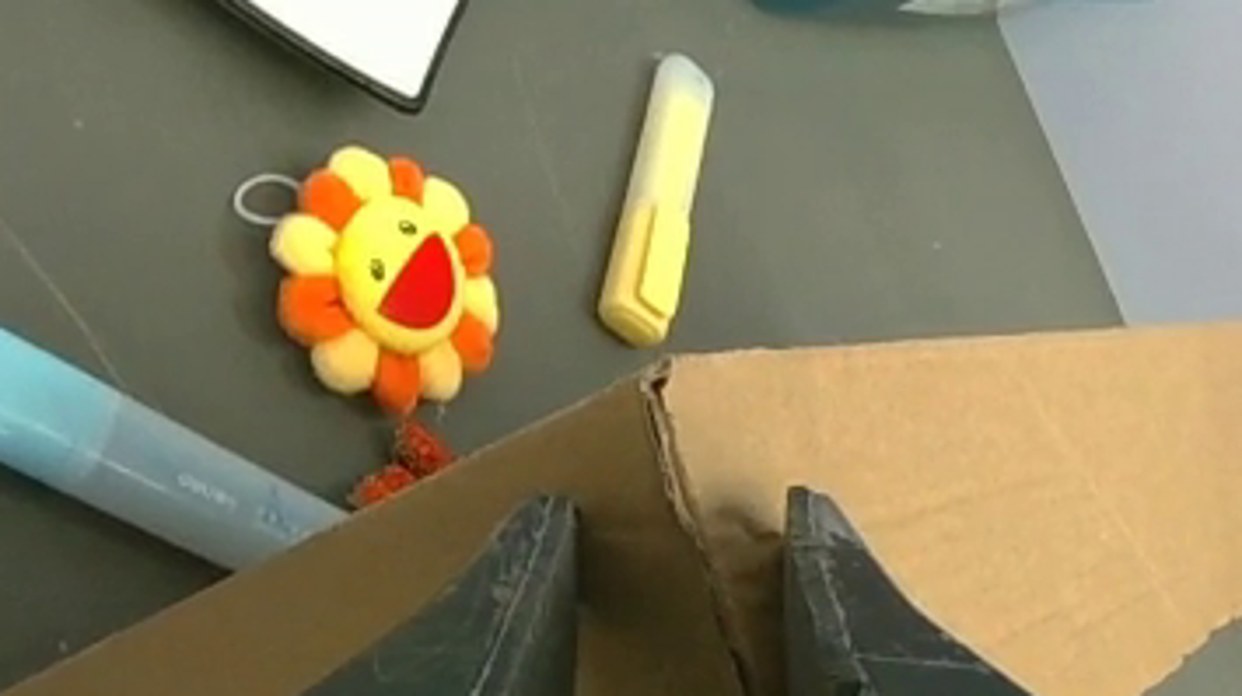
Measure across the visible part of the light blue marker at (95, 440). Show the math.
Actual size ≈ 2.2 cm
Opposite edges: (68, 496), (120, 393)
Size in pixels = √((120 - 68)² + (496 - 393)²) = 115 px
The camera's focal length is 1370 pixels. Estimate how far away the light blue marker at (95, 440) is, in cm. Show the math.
Distance = focal length · actual size / size in pixels = 1370 · 2.2 / 115 = 26.2 cm
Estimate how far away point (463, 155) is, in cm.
39.6
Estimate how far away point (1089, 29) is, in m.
0.772
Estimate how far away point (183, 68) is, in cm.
33.5
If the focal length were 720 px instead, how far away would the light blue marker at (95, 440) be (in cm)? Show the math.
Distance = focal length · actual size / size in pixels = 720 · 2.2 / 115 = 13.8 cm
